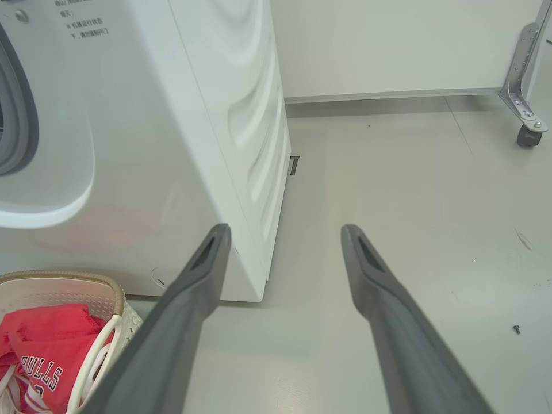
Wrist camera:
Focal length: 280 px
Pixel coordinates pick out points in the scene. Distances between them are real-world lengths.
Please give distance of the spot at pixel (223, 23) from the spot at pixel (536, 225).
approximately 65.0 cm

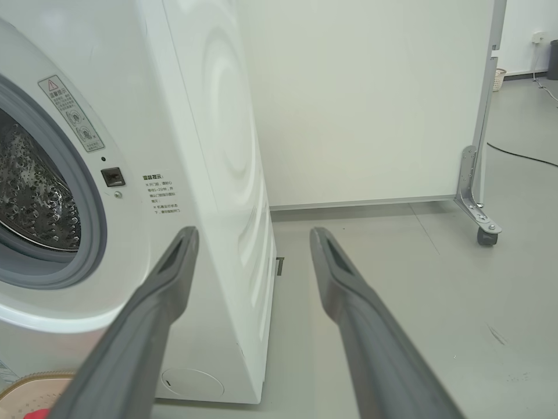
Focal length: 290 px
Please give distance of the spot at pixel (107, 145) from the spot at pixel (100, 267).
approximately 18.1 cm

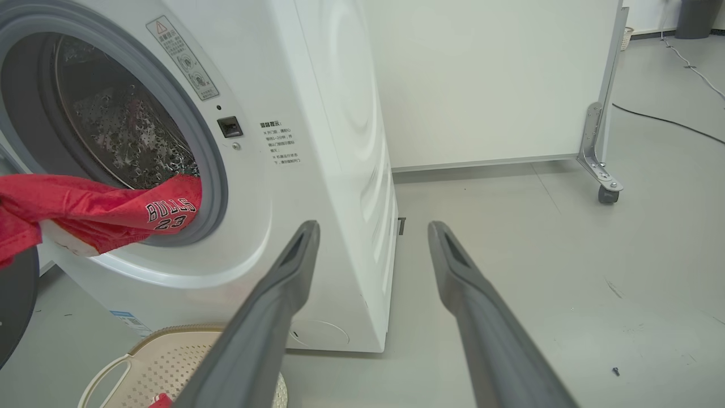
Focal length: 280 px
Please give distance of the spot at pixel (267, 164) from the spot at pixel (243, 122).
approximately 4.9 cm

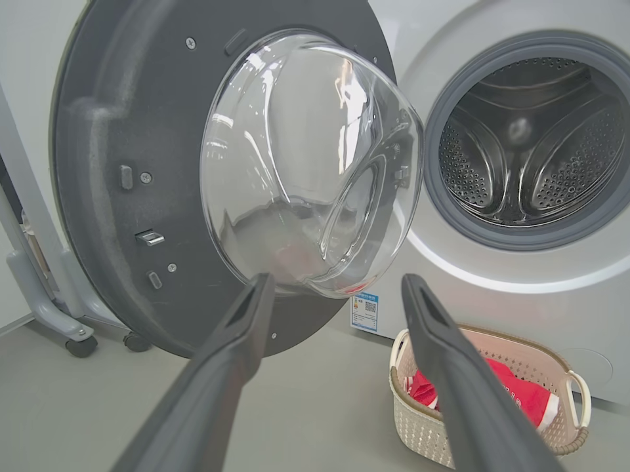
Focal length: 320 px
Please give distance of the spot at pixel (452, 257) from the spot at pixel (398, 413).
approximately 29.7 cm

